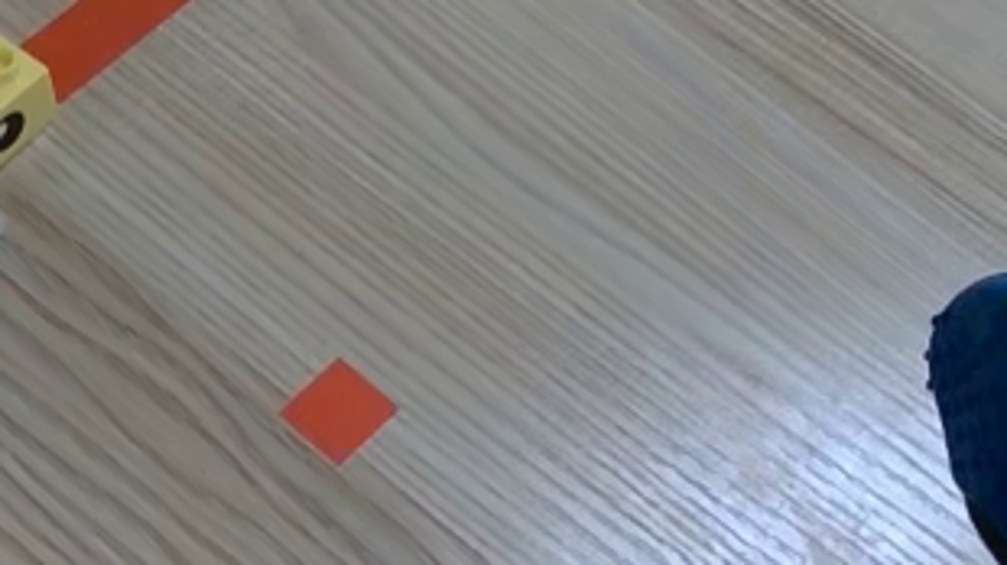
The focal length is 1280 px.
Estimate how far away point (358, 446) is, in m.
0.305
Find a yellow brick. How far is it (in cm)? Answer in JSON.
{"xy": [4, 82], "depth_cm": 29.8}
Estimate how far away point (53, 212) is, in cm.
31.6
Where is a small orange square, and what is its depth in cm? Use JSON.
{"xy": [336, 414], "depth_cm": 30.7}
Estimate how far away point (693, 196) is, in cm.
35.2
